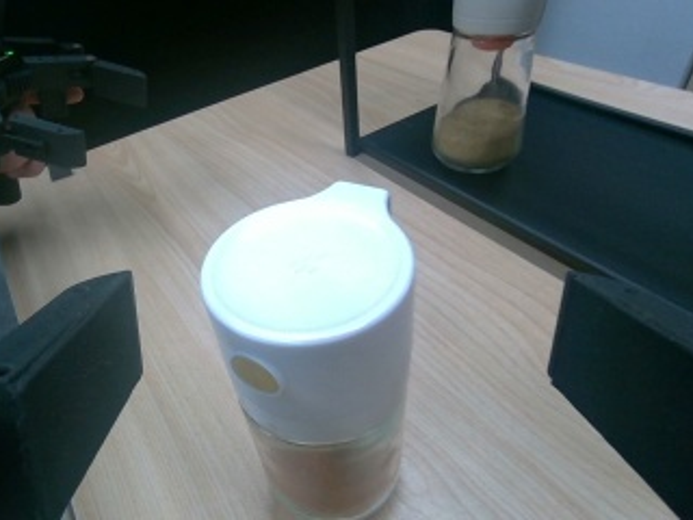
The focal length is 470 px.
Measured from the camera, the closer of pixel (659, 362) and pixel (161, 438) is pixel (659, 362).
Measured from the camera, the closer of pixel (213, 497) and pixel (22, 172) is pixel (213, 497).
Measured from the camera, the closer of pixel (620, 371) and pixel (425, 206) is pixel (620, 371).
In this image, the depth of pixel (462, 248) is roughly 33.5 centimeters.
